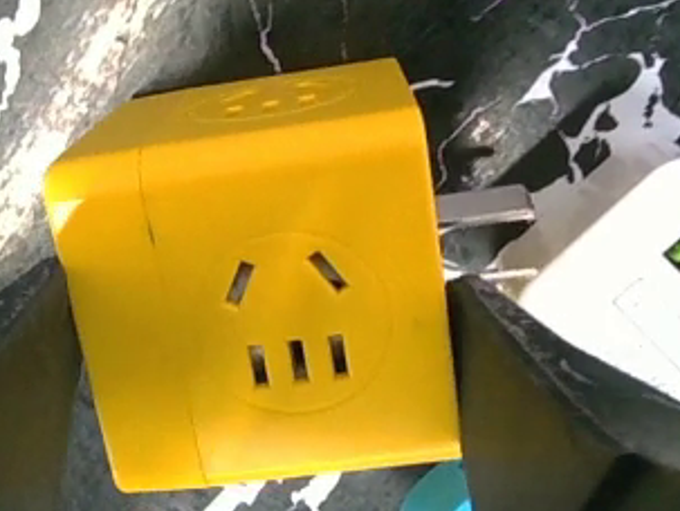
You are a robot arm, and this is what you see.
| depth to the spot at 230,61 | 18.0 centimetres. |
| how much farther the spot at 528,249 is than the spot at 84,155 | 5.0 centimetres. |
| camera-nearest of the spot at 32,373 and the spot at 297,19 | The spot at 32,373. |
| farther from lens, the spot at 501,323 or the spot at 205,406 | The spot at 205,406. |
| Euclidean the spot at 84,155–the spot at 297,19 | 6.3 centimetres. |
| line length the spot at 205,406 to the spot at 230,61 | 7.6 centimetres. |
